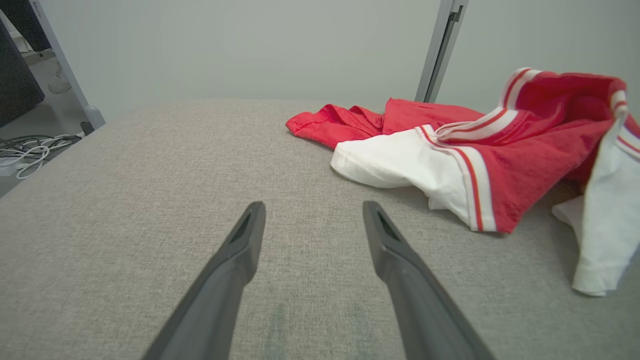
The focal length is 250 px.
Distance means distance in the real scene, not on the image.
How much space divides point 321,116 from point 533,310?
26.7 cm

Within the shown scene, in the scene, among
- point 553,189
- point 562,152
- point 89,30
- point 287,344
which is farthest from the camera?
point 89,30

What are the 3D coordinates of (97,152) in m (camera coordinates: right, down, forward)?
(-0.263, -0.027, 0.286)

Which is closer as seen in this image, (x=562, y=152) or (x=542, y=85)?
(x=562, y=152)

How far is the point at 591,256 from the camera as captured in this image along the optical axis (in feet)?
0.491

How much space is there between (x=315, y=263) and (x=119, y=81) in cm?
75.3

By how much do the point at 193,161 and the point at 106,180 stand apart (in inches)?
3.27

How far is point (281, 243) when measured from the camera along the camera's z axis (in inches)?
7.08

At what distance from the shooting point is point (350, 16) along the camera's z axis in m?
0.550

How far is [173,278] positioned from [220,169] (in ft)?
0.368

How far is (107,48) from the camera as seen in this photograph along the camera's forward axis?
565 millimetres

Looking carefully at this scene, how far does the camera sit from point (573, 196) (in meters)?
0.217

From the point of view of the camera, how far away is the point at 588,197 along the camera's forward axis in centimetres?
15.3

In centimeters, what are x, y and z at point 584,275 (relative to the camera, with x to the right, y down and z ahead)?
(17.8, 6.7, 15.3)

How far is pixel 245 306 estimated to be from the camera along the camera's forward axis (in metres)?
0.149

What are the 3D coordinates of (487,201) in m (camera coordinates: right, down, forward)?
(0.124, 0.020, 0.178)

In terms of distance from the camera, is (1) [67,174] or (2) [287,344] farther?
(1) [67,174]

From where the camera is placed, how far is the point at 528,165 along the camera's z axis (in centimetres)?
17.2

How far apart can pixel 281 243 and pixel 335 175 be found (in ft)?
0.287

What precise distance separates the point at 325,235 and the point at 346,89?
549mm

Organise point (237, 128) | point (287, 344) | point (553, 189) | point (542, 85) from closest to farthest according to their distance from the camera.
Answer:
1. point (287, 344)
2. point (542, 85)
3. point (553, 189)
4. point (237, 128)

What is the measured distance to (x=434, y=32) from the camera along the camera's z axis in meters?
0.581

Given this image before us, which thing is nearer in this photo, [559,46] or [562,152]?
[562,152]
